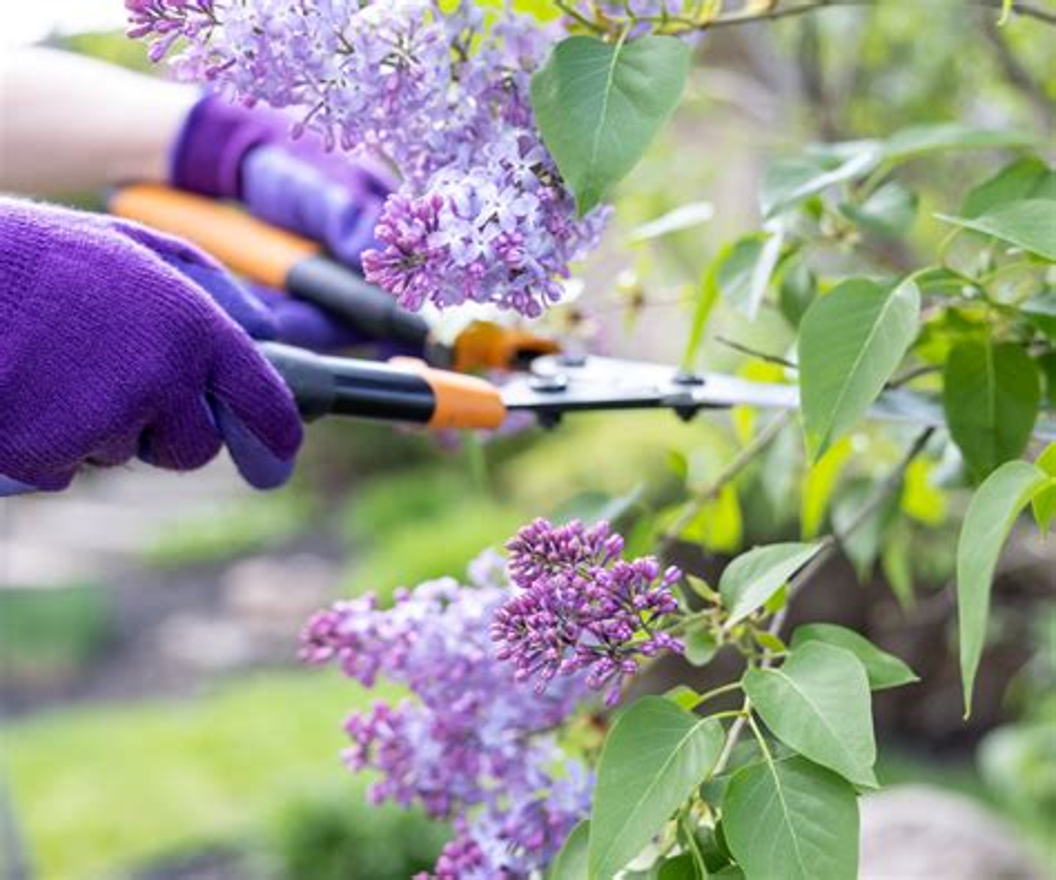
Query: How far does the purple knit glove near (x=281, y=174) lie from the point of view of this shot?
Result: 1264 millimetres
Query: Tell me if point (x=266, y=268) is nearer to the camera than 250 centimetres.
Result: yep
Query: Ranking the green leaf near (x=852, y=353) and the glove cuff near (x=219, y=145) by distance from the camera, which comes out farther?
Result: the glove cuff
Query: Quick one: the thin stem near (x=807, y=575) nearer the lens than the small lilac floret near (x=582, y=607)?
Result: nope
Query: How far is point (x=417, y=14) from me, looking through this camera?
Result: 904 millimetres
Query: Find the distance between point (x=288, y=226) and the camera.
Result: 1259 millimetres
